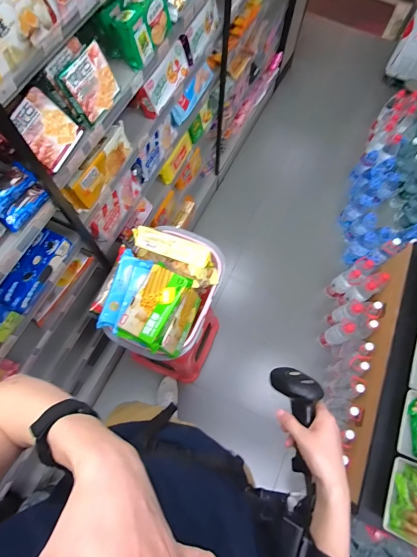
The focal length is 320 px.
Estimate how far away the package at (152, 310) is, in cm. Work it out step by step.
Opposite edges: (180, 275), (146, 347)
Physical size: about 21.2 cm
Size in pixels = sqrt((180 - 146)^2 + (347 - 275)^2) = 80 px
Distance from the camera = focal length * physical size / size in pixels = 320 * 21.2 / 80 = 84.8 cm
